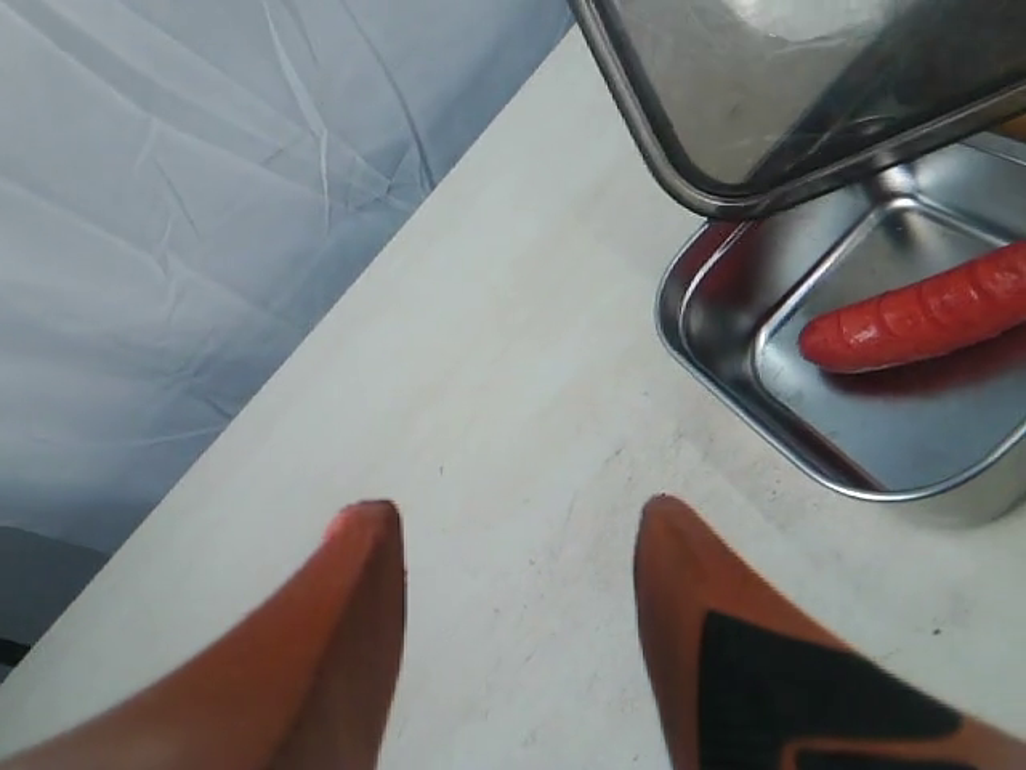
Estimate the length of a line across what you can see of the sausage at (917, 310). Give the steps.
Physical size ~ 2.7 cm
Edges: (908, 285), (935, 356)
Size in pixels = sqrt((935 - 908)**2 + (356 - 285)**2) = 76 px
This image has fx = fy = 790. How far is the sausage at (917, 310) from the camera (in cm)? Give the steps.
Distance from the camera = focal length * physical size / size in pixels = 790 * 2.7 / 76 = 28.1 cm
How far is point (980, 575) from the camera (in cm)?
26.1
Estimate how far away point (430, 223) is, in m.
0.600
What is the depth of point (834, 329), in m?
0.307
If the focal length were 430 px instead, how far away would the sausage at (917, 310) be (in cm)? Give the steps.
Distance from the camera = focal length * physical size / size in pixels = 430 * 2.7 / 76 = 15.3 cm
